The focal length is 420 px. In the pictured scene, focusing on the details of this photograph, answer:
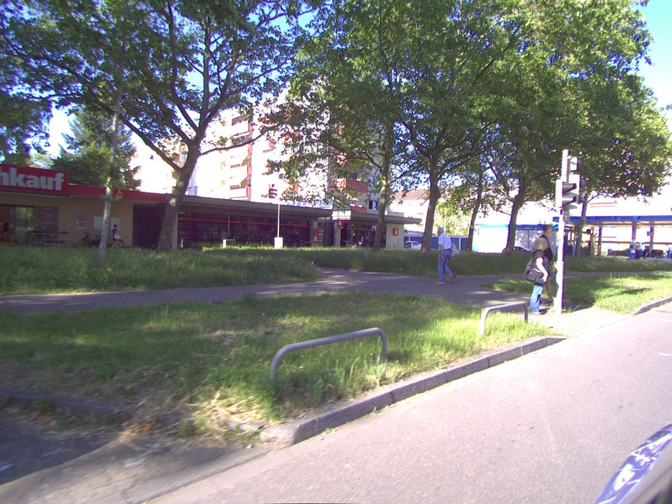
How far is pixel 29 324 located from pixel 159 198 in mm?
24172

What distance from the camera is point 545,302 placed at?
1045cm

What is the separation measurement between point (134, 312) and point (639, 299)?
11.9 m

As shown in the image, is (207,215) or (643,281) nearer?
(643,281)

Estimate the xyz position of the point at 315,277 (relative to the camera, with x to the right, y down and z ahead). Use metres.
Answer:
(-0.66, 0.77, 13.03)

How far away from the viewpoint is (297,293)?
8933 mm

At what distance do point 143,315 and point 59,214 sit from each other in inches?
955

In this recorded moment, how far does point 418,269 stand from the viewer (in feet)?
54.1

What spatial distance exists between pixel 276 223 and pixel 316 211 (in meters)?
3.86

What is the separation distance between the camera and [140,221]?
35015 millimetres

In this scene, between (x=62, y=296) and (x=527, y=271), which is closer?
(x=62, y=296)

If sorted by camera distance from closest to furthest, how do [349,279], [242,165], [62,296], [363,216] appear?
[62,296] → [349,279] → [363,216] → [242,165]

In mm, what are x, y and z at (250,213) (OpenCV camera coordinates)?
(-7339, -3149, 35364)

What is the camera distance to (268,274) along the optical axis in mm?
12220

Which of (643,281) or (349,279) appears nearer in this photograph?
(349,279)

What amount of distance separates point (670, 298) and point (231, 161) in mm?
50880

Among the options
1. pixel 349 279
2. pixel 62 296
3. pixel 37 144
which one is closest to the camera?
pixel 62 296

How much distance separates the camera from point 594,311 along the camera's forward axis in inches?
401

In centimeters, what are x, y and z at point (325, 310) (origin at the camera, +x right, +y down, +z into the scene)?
(-18, 97, 723)

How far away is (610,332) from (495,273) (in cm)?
1058

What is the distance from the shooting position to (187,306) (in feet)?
22.7

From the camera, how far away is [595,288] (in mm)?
12949

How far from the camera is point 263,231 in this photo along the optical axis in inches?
1444
